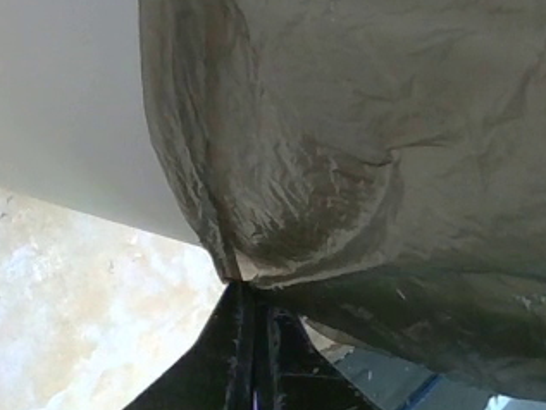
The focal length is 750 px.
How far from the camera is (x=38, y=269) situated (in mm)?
276

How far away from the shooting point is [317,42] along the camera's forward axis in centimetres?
12.4

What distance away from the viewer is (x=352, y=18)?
12.0cm

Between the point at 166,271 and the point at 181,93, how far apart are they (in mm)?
188

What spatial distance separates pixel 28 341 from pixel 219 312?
6.92 inches

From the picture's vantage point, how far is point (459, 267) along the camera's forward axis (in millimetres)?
123

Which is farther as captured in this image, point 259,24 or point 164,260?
point 164,260

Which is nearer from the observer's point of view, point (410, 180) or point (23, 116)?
point (410, 180)

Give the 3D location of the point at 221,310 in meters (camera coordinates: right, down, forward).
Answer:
(-0.009, 0.018, 0.125)

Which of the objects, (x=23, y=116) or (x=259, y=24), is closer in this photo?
(x=259, y=24)

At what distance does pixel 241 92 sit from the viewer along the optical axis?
135mm

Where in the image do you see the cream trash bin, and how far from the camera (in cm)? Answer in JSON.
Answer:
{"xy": [16, 11], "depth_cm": 18.4}

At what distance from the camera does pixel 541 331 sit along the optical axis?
125 millimetres

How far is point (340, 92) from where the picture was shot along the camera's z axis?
0.410ft

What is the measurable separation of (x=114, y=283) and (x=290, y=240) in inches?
6.97

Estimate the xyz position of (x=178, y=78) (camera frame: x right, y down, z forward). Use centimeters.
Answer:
(-1.8, -2.4, 13.8)

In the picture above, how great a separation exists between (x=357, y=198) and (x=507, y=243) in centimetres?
2.6

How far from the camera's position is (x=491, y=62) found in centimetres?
11.2
